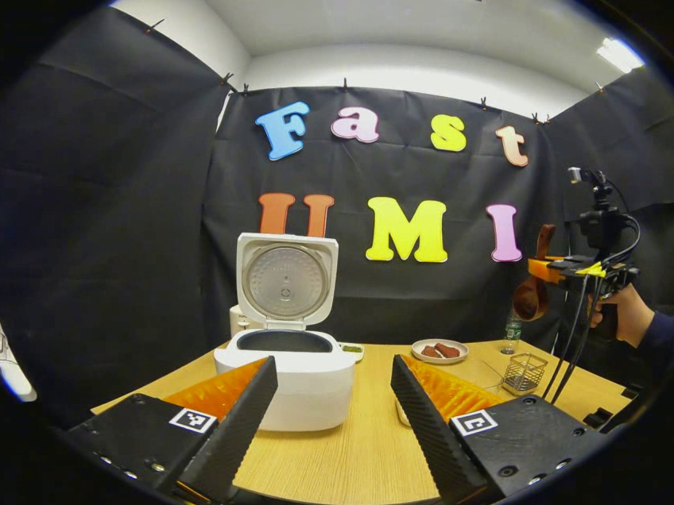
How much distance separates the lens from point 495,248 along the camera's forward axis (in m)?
0.983

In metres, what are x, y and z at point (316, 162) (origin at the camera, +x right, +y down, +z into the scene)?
(-0.093, -0.456, 1.064)

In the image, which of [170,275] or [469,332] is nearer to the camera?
[170,275]

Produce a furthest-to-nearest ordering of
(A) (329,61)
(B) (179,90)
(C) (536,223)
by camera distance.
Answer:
(A) (329,61)
(C) (536,223)
(B) (179,90)

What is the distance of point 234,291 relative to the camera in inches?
40.48

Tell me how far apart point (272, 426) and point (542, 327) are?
1338 mm

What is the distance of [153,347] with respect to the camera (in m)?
0.706

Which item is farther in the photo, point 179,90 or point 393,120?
point 393,120

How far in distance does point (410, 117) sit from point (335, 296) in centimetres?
103.2

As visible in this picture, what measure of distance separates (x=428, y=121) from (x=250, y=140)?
0.877 meters

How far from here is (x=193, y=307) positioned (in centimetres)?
93.3

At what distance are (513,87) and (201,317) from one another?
2.516 m

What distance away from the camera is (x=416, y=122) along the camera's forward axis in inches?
41.28

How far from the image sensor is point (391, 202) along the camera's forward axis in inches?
41.65

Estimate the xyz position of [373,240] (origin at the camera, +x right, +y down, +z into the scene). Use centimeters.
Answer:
(15.4, -5.8, 104.8)

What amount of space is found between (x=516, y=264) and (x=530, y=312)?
30.26 inches

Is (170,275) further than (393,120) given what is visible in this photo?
No

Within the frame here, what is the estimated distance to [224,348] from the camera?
2.287ft

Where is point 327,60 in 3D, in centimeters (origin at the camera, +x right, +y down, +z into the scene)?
(-9.5, -175.0, 147.7)

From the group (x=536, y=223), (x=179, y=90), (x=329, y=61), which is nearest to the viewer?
(x=179, y=90)

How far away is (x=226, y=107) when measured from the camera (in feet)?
3.416

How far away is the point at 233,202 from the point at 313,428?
1003 mm

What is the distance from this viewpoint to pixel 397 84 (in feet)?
3.534
